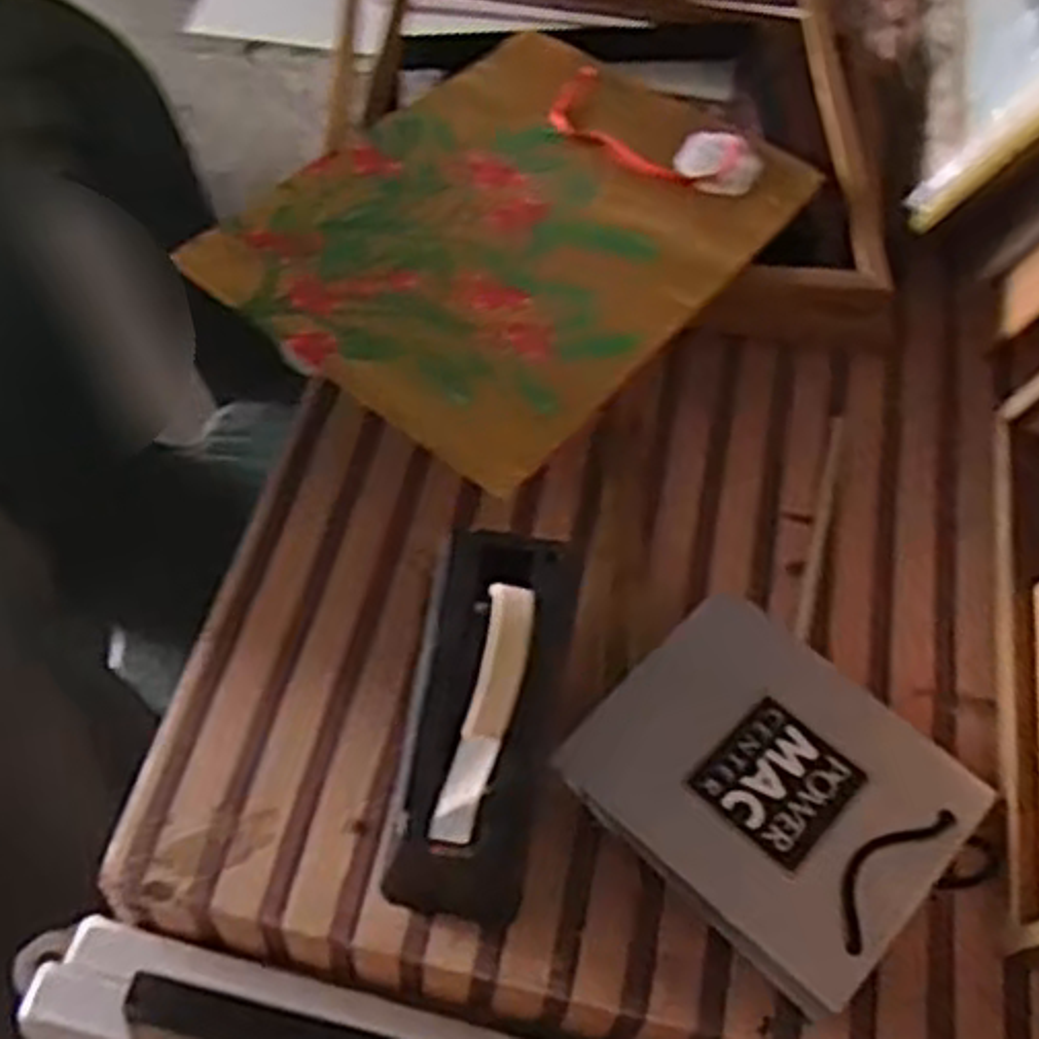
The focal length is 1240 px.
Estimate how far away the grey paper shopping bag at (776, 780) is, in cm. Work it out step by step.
Edge pixels: (622, 679), (916, 912)
Physical size ≈ 21.9 cm
Apparent size = √((916 - 622)² + (912 - 679)²) = 375 px
Distance = focal length × physical size / apparent size = 1240 × 21.9 / 375 = 72.4 cm
